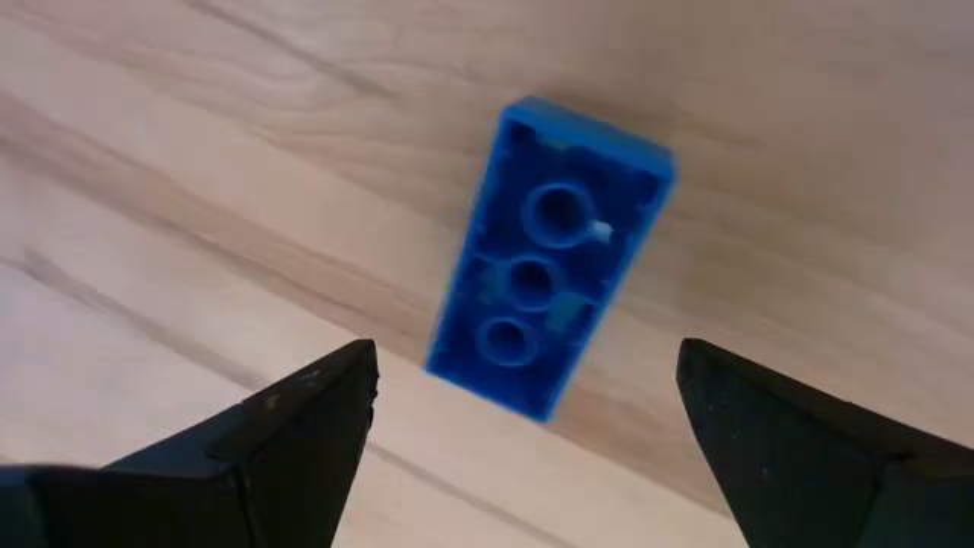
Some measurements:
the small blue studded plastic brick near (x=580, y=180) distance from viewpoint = 4 in
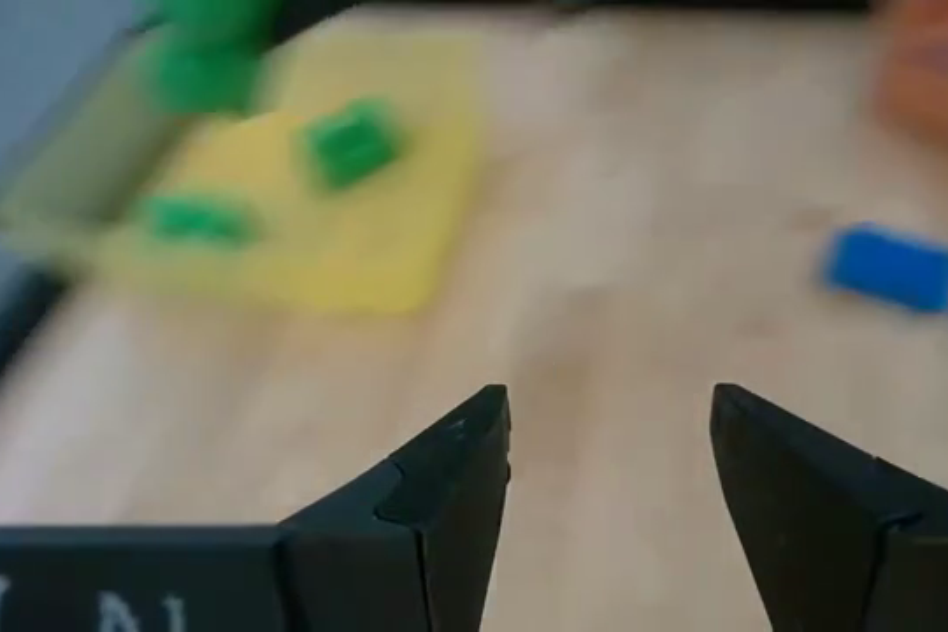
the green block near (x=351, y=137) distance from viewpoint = 15 in
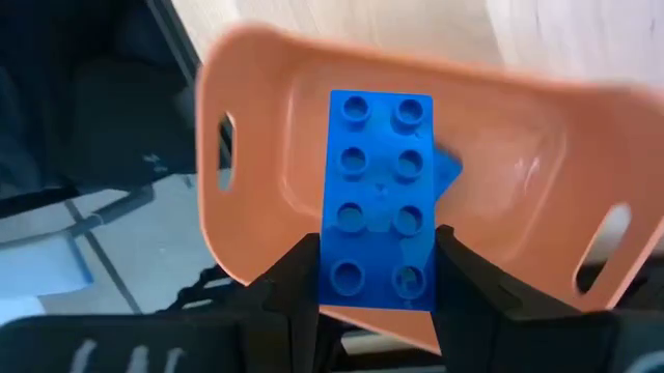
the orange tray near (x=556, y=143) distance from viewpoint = 7 in
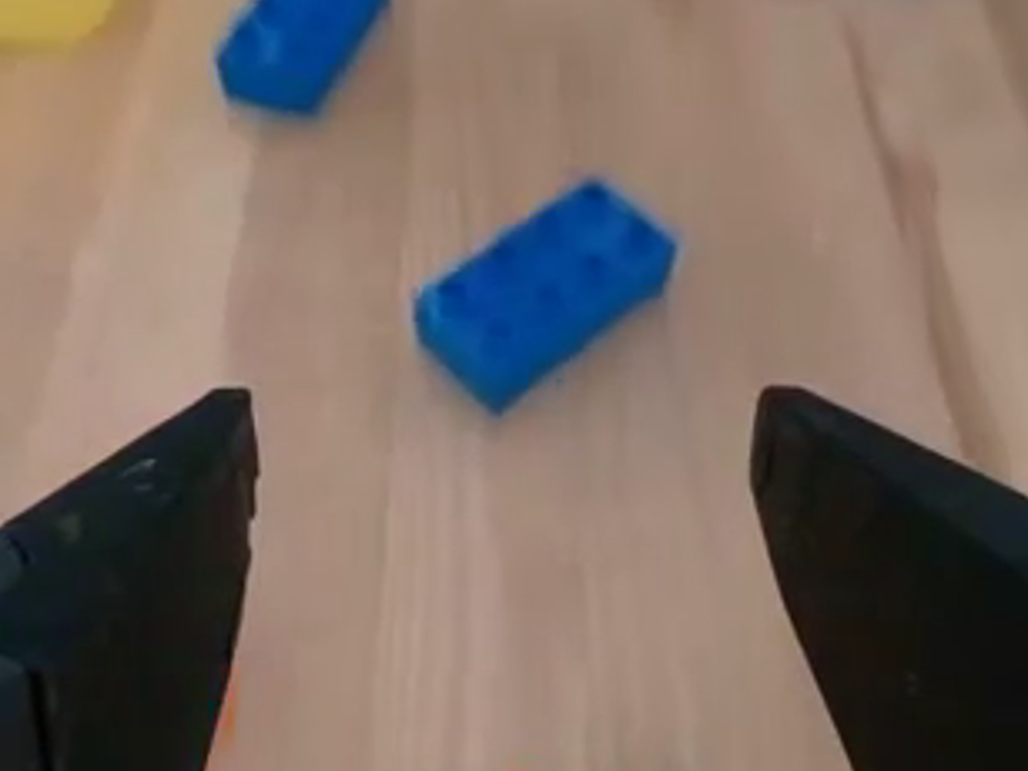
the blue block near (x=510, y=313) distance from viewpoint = 11 in
